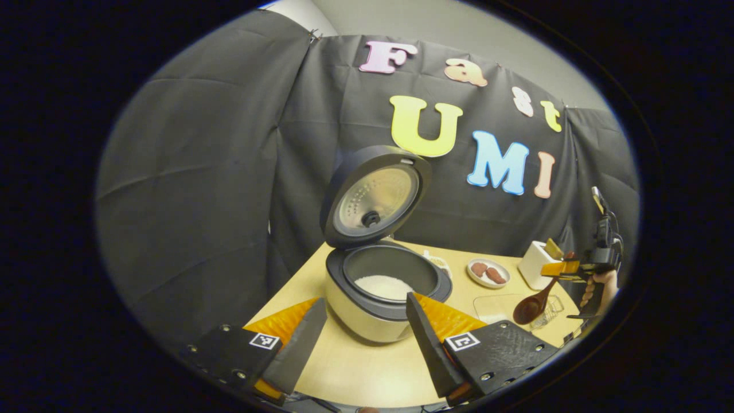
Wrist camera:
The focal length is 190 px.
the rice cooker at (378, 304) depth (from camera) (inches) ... 11.0
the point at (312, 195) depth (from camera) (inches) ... 35.5
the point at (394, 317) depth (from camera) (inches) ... 9.9
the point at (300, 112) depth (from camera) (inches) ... 29.8
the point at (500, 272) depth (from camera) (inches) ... 25.0
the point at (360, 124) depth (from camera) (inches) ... 30.6
